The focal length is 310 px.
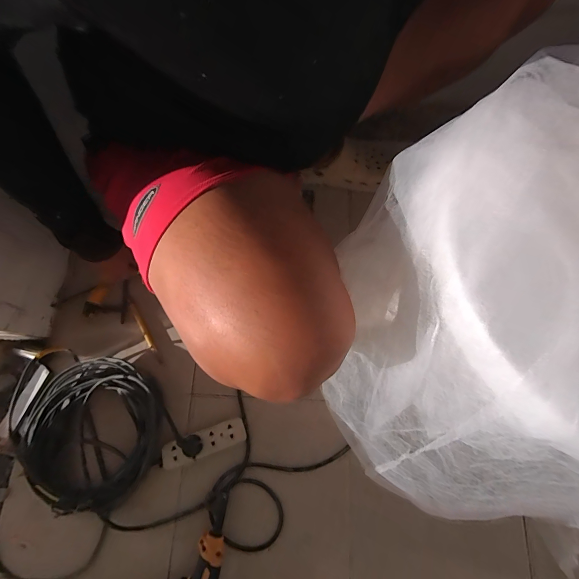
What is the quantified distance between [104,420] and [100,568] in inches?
8.81

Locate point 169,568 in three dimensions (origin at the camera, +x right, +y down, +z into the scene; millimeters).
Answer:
(-196, 456, 513)

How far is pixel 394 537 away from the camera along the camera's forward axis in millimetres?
507

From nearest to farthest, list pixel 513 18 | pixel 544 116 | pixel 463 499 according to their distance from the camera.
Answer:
pixel 544 116, pixel 463 499, pixel 513 18

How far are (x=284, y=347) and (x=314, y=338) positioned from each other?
2.1 cm

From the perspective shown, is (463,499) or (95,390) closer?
(463,499)

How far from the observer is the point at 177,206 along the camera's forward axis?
268 millimetres

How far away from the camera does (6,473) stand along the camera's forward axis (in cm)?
55.7

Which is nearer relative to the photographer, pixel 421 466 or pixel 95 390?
pixel 421 466

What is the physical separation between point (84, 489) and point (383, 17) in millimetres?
790

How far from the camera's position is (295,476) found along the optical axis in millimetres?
566

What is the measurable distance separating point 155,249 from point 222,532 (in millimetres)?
486

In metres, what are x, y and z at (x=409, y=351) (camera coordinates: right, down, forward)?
(0.106, 0.055, 0.277)

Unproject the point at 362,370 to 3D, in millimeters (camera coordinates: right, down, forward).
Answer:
(82, 91, 352)

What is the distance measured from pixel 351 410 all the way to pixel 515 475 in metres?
0.161

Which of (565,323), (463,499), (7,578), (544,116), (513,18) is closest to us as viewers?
(565,323)

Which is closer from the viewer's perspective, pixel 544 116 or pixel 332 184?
pixel 544 116

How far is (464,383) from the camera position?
0.238m

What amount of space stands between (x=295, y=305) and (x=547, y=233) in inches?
6.56

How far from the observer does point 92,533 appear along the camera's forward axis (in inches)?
20.98

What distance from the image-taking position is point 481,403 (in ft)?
0.757

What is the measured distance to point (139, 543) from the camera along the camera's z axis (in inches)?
20.58

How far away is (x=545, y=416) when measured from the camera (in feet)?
0.652
